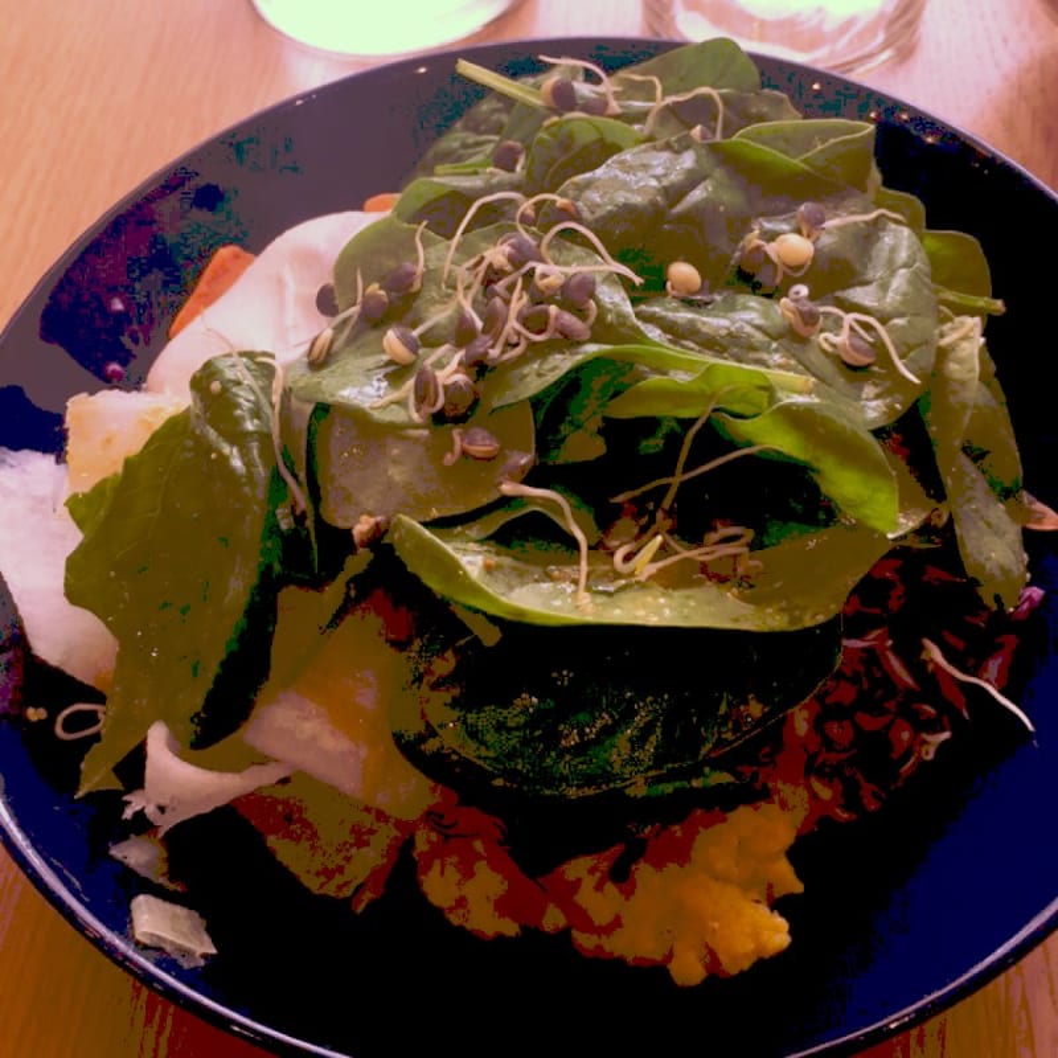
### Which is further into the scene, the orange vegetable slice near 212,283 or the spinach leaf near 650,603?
The orange vegetable slice

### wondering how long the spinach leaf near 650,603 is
3.3 in

